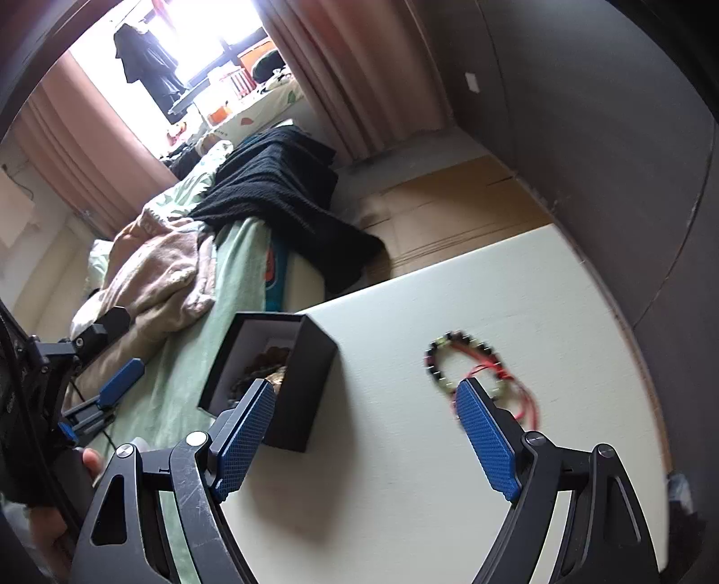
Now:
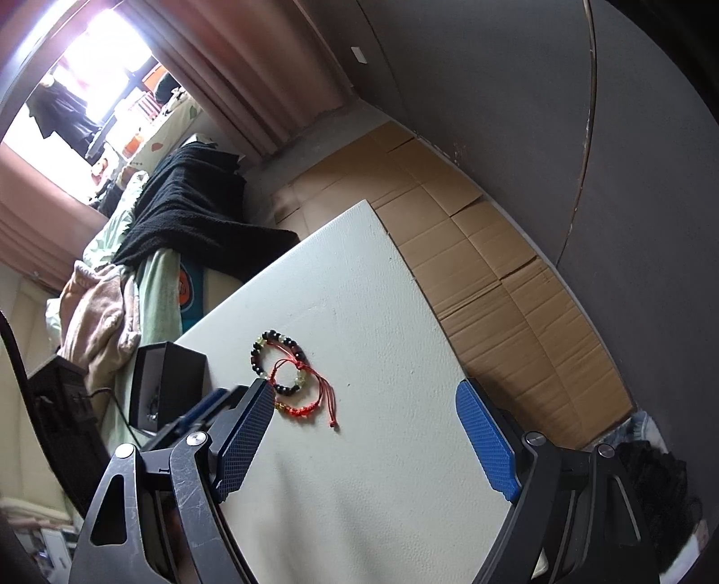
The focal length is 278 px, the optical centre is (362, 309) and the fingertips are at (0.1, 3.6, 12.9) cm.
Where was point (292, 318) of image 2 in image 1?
[484, 323]
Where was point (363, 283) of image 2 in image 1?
[563, 303]
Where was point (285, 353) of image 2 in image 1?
[478, 359]
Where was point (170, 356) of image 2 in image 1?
[305, 332]
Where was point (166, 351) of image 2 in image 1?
[301, 326]
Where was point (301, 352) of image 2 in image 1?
[501, 360]
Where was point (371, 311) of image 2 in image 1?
[574, 331]
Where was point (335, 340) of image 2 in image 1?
[539, 354]
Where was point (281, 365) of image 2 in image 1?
[479, 371]
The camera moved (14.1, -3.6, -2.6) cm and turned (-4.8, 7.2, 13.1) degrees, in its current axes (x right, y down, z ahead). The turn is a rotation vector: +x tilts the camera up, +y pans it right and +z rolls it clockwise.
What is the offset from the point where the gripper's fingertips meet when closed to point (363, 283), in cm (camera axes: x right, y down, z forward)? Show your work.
Same point in image 1: (563, 303)
Lens distortion: too large to triangulate
Depth: about 23.5 cm
Right of the camera = (x - centre x) * depth / focal length = (363 - 362) * 23.5 / 278 = 0.1 cm
Down from the camera = (y - centre y) * depth / focal length = (283 - 309) * 23.5 / 278 = -2.2 cm
Offset = (right, down, depth) - fingertips = (0.1, -2.2, 23.5) - (0.1, 3.6, 12.9) = (0.0, -5.8, 10.6) cm
Between the fingers? no
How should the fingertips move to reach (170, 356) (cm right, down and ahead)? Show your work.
Same point in image 1: (305, 332)
Lens distortion: too large to triangulate
Depth: about 25.1 cm
Right of the camera: about -21.5 cm
Down from the camera: about 5.3 cm
Offset = (right, down, depth) - fingertips = (-21.5, 5.3, 25.1) - (0.1, 3.6, 12.9) = (-21.6, 1.7, 12.2) cm
Between the fingers? no
